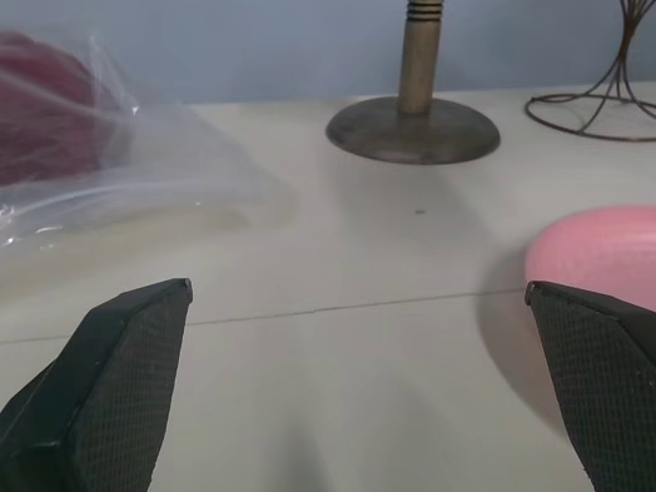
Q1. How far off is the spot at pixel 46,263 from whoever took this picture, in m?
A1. 0.271 metres

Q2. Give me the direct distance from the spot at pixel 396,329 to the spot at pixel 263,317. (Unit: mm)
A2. 64 millimetres

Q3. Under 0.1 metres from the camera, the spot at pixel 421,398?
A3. no

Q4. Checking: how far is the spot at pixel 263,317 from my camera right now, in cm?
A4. 24.1 centimetres

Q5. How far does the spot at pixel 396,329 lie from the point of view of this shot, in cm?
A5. 23.4 centimetres

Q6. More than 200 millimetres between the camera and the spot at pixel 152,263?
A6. yes

